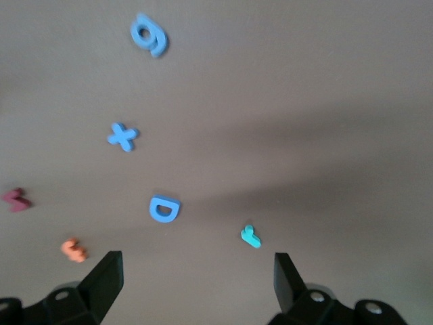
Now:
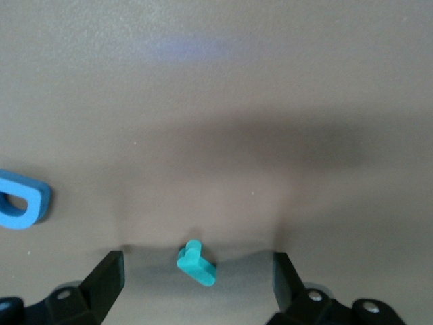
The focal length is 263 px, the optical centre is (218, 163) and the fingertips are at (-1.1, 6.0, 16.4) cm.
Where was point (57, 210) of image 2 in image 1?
[183, 212]
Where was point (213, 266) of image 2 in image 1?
[259, 237]
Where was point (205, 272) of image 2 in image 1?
[255, 240]
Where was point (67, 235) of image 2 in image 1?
[187, 224]
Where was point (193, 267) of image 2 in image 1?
[250, 238]
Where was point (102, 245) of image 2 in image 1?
[205, 228]
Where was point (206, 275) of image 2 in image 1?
[256, 242]
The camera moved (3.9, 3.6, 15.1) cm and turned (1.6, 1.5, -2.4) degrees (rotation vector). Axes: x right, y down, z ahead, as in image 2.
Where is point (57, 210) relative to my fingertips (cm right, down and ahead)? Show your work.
In image 1: (183, 212)
Lens distortion: small
Without the rotation = (183, 212) rotated by (-1.6, -1.5, 2.4) degrees = (174, 218)
Shift in x = 174 - 57 = 117 px
Pixels from centre = 174 - 218 = -44 px
Depth = (focal length · move right - pixels from centre · move ahead) / shift = (263 · 3.9 - (-44) · 15.1) / 117 = (1025.7 - (-664.4)) / 117 = 1690.1 / 117 = 14.4 cm
Right of the camera = (x - centre x) · depth / focal length = (57 - 218) · 14.4 / 263 = -8.8 cm
Down from the camera = (y - centre y) · depth / focal length = (210 - 163) · 14.4 / 263 = 2.6 cm
From the fingertips = (right, down, depth) - fingertips = (-8.8, 2.6, 14.4) - (-1.1, 6.0, 16.4) = (-7.7, -3.4, -2.0) cm
Would closing now pinch that exact spot? no
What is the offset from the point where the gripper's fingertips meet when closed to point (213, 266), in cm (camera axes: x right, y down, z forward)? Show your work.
In image 1: (259, 237)
Lens distortion: small
Without the rotation = (259, 237) rotated by (-1.6, -1.5, 2.4) degrees = (249, 246)
Shift in x = 249 - 213 = 36 px
Pixels from centre = 249 - 218 = 31 px
Depth = (focal length · move right - pixels from centre · move ahead) / shift = (263 · 3.9 - 31 · 15.1) / 36 = (1025.7 - 468.1) / 36 = 557.6 / 36 = 15.5 cm
Right of the camera = (x - centre x) · depth / focal length = (213 - 218) · 15.5 / 263 = -0.3 cm
Down from the camera = (y - centre y) · depth / focal length = (266 - 163) · 15.5 / 263 = 6.1 cm
From the fingertips = (right, down, depth) - fingertips = (-0.3, 6.1, 15.5) - (-1.1, 6.0, 16.4) = (0.8, 0.1, -0.9) cm
Would closing now pinch that exact spot? yes
